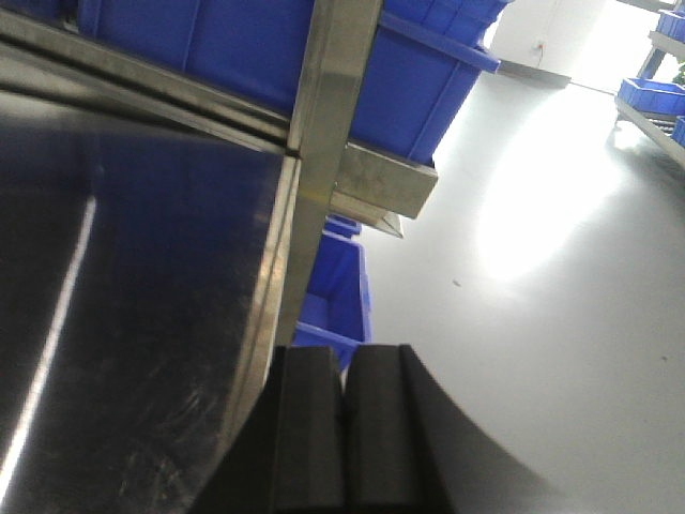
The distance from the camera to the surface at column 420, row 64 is 25.5 inches.
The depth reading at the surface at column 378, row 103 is 27.0 inches.
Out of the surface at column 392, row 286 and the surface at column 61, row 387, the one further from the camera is the surface at column 392, row 286.
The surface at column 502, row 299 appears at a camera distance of 78.9 inches.
